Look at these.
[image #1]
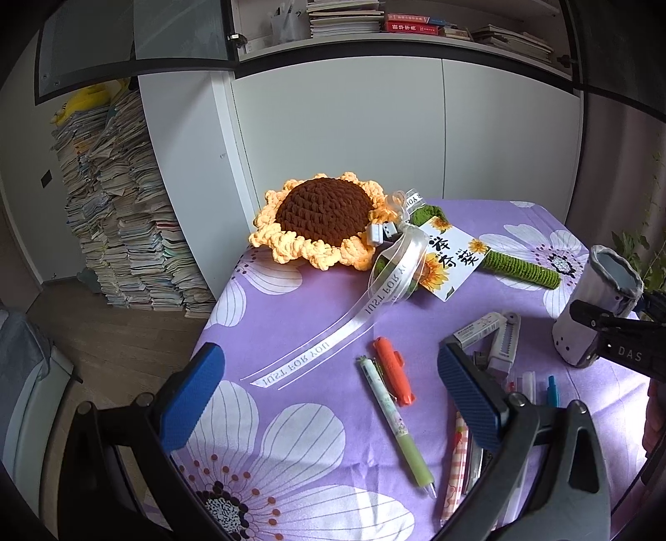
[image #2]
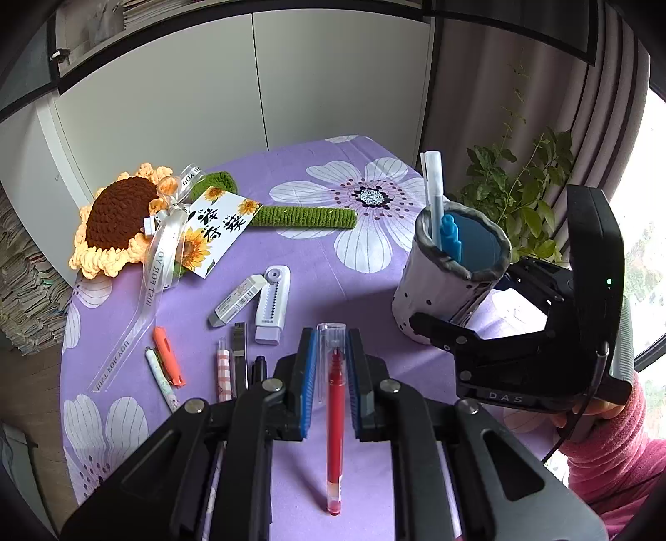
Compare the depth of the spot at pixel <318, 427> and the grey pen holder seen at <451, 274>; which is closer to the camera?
The grey pen holder seen at <451, 274>.
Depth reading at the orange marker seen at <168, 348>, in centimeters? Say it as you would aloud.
Nineteen centimetres.
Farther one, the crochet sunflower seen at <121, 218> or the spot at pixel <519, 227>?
The spot at pixel <519, 227>.
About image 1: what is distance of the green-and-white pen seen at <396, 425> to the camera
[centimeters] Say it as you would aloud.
Sixteen centimetres.
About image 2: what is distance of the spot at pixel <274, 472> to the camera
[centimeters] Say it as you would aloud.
Fourteen centimetres.
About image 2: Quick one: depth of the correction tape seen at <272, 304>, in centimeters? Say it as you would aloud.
Twenty-two centimetres.
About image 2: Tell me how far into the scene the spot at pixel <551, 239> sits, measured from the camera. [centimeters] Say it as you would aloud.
Forty-eight centimetres.
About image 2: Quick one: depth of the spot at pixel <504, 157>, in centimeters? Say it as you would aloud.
Forty-five centimetres.
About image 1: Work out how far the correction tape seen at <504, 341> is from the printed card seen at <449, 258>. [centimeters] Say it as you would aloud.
Twelve centimetres.
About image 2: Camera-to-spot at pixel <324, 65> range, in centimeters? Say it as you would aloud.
Fifty centimetres.
